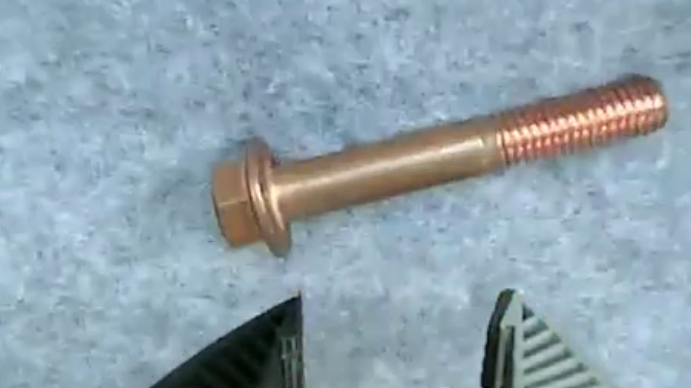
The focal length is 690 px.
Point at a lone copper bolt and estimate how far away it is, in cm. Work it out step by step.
Location: (440, 158)
Edges: (214, 206), (650, 132)
Size in the image = √((650 - 214)² + (206 - 132)²) = 442 px
Real size ≈ 7.2 cm
Depth = focal length × real size / size in the image = 690 × 7.2 / 442 = 11.2 cm
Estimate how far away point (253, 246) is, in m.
0.13
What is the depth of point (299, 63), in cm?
11.2
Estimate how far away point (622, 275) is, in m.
0.13
